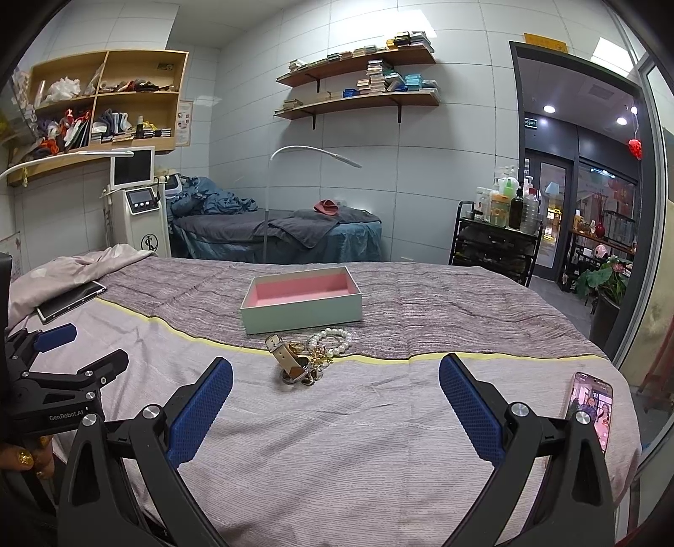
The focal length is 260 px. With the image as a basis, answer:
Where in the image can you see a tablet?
(70, 301)

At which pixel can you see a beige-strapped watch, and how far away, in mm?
[289,360], 276 mm

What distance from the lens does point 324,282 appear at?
0.55 m

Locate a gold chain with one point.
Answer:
(320, 362)

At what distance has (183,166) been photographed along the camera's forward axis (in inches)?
91.14

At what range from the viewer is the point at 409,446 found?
19.2 centimetres

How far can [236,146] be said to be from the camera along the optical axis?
2.21m

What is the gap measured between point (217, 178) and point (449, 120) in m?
2.41

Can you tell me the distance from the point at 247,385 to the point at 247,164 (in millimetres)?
2409

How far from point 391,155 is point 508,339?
139.5cm

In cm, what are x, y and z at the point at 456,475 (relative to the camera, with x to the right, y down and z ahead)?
(10.0, 16.1, 15.5)

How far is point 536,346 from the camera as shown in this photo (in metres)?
0.33

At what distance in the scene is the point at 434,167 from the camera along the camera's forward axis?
131.4cm

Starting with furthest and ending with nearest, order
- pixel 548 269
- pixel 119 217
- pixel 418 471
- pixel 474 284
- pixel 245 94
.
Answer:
1. pixel 548 269
2. pixel 245 94
3. pixel 119 217
4. pixel 474 284
5. pixel 418 471

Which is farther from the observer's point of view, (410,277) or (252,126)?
(252,126)

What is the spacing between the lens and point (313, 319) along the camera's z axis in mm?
413

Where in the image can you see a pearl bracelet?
(333, 341)

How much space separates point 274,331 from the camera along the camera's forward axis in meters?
0.41

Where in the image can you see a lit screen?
[592, 410]

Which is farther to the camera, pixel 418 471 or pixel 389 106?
pixel 389 106

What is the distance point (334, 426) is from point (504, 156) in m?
1.49

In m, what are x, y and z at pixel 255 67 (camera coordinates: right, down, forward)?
(-0.801, -2.124, 1.786)
